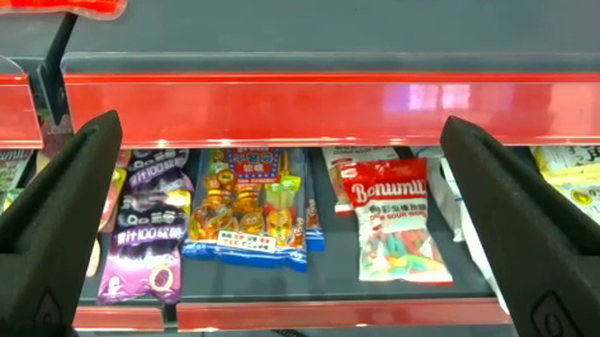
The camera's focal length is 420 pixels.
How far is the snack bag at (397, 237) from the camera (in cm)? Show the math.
Actual span ≈ 16.8 cm
Endpoints: (384, 161), (405, 279)
Span in the image = √((405 - 384)² + (279 - 161)²) = 120 px
Distance = focal length × actual span / span in the image = 420 × 16.8 / 120 = 58.8 cm
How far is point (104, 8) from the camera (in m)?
0.224
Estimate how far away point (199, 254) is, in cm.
53.3
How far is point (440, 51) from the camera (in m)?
0.208
